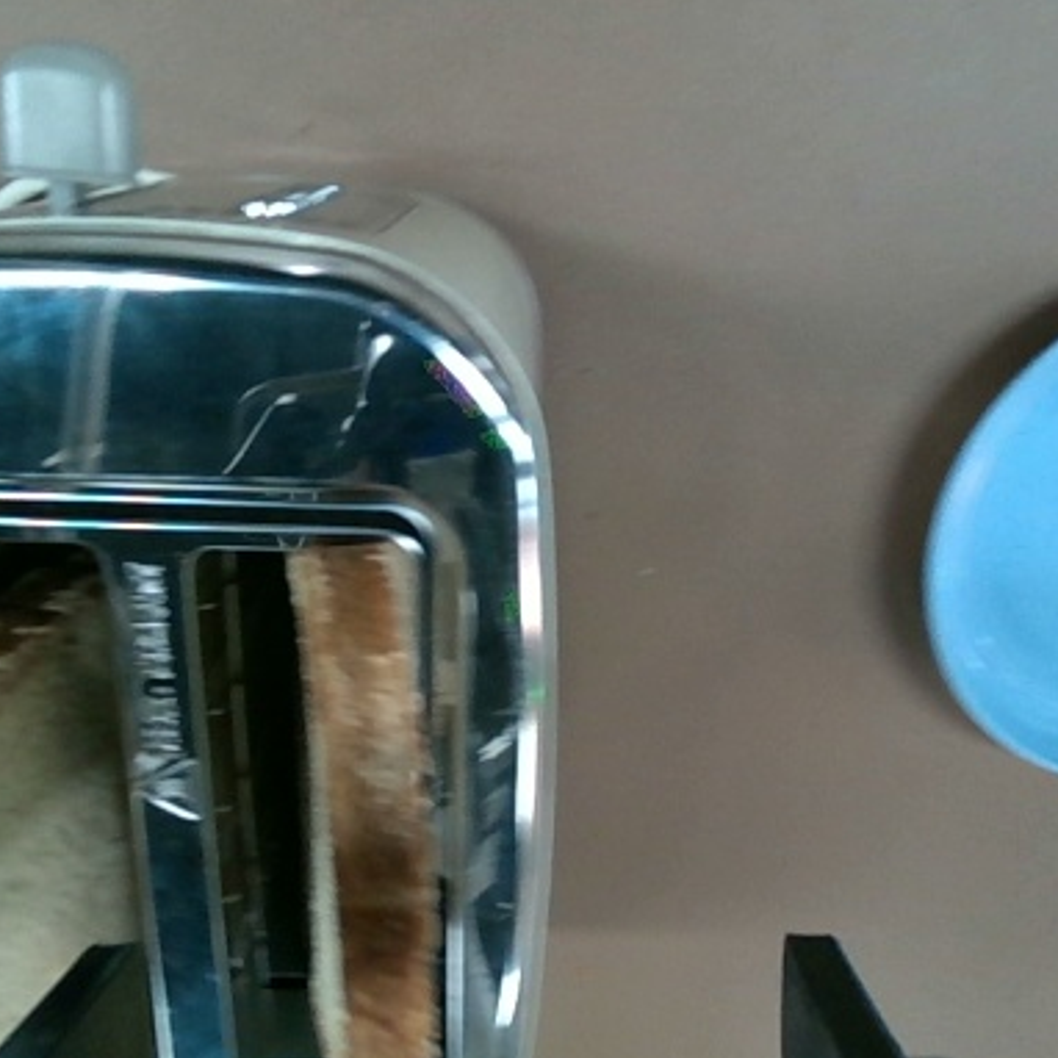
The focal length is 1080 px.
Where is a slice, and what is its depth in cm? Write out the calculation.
Pixel: (375, 898)
Opposite edges: (310, 819), (429, 813)
Size in the image = √((429 − 310)² + (819 − 813)²) = 119 px
Physical size ≈ 2.2 cm
Distance from the camera = focal length × physical size / size in the image = 1080 × 2.2 / 119 = 20.0 cm
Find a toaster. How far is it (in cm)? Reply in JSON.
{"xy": [184, 380], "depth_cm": 18.5}
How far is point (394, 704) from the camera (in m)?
0.191
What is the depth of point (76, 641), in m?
0.220
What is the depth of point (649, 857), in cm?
45.0
